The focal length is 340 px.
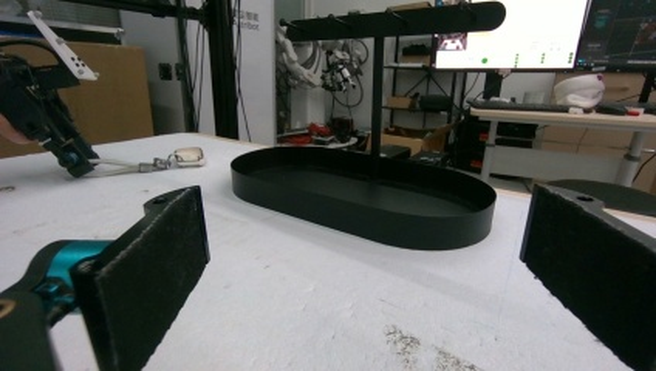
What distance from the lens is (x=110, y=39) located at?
2168 millimetres

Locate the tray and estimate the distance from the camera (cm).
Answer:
(364,192), 39.3 cm

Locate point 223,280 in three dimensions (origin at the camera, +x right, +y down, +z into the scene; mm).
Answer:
(-70, 64, 225)

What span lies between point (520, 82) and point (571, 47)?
1305 mm

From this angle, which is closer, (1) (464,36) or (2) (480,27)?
(2) (480,27)

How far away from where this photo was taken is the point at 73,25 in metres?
1.996

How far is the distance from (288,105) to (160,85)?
1367mm

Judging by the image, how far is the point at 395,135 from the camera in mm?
2915

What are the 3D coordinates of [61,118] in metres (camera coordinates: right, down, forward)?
(-0.325, -0.082, 0.407)

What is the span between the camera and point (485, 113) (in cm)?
132.5

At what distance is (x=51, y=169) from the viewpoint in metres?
0.459

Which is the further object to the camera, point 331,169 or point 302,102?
point 302,102

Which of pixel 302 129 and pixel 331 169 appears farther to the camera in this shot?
pixel 302 129

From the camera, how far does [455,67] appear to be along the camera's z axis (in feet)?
5.290

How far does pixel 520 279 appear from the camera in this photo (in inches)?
9.14

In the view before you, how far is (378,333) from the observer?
0.182 meters

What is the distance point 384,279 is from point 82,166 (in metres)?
0.395

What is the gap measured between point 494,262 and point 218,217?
0.791 ft
